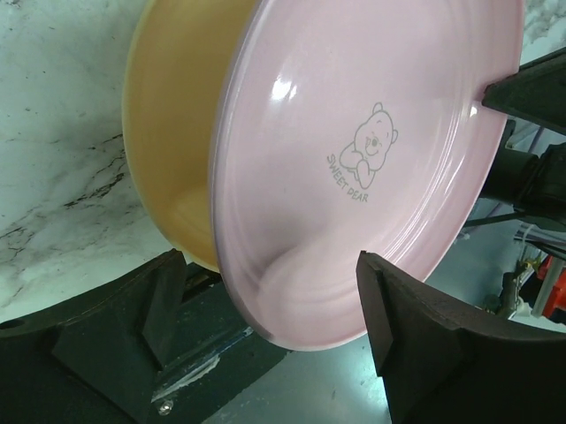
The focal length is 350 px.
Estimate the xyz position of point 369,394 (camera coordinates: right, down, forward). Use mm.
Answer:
(122, 262, 505)

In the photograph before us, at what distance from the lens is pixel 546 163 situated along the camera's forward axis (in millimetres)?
353

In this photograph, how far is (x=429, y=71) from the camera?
0.574 ft

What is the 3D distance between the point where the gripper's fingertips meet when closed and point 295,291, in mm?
24

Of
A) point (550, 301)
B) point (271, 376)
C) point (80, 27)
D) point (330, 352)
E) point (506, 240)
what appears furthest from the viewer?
point (550, 301)

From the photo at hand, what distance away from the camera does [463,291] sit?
61.2cm

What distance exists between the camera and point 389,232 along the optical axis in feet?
0.682

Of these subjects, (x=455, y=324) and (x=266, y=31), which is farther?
(x=266, y=31)

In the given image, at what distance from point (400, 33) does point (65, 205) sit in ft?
0.568

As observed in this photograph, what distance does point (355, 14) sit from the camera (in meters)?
0.127

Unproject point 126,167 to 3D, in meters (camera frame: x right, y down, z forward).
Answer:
(-0.082, -0.025, 0.177)

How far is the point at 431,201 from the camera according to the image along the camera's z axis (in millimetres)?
217

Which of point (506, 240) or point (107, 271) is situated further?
point (506, 240)

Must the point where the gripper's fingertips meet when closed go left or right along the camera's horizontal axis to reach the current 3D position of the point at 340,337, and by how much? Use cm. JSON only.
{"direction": "right", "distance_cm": 3.4}

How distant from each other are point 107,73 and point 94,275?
0.104 meters

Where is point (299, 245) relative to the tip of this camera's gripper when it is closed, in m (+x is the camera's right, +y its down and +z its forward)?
(0.013, -0.006, 0.009)

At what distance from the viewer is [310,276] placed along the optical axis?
0.169 metres

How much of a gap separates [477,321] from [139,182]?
0.464ft

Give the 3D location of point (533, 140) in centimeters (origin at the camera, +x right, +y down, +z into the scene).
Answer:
(39.6, -12.1, 54.8)

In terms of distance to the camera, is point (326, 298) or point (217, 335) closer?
point (326, 298)

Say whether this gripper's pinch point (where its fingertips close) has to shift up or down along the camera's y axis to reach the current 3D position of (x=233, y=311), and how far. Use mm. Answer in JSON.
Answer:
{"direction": "down", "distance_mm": 54}

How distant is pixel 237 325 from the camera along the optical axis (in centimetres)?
27.5

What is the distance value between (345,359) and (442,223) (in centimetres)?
25.5

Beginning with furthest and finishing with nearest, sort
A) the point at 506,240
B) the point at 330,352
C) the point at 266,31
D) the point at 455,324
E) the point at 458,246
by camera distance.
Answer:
the point at 506,240, the point at 458,246, the point at 330,352, the point at 266,31, the point at 455,324

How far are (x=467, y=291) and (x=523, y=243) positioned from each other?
0.246 m

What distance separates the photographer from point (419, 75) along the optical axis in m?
0.172

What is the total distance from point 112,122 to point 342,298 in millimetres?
145
